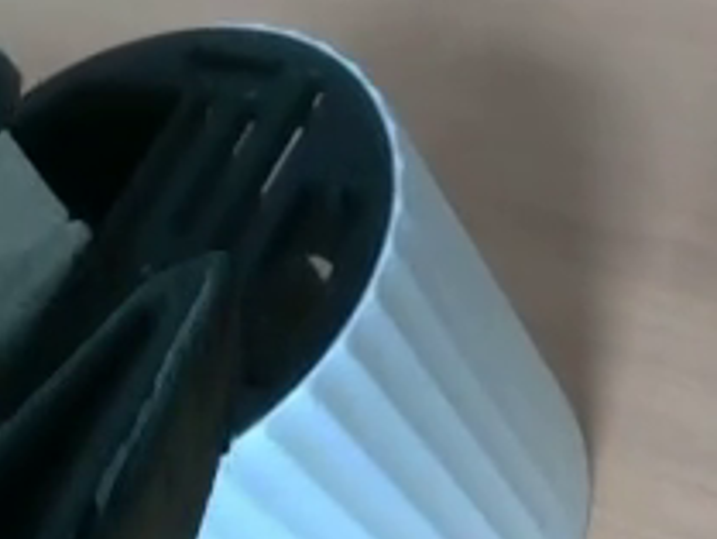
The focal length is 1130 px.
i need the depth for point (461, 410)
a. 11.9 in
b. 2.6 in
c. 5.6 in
a.
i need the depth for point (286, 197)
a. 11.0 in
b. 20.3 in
a.
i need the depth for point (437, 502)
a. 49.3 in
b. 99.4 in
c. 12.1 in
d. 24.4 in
c.
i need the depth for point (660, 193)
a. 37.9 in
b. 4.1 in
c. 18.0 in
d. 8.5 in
c.
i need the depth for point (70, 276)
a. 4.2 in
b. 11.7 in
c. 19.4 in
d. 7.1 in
b.
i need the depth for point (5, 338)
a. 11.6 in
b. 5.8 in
a.
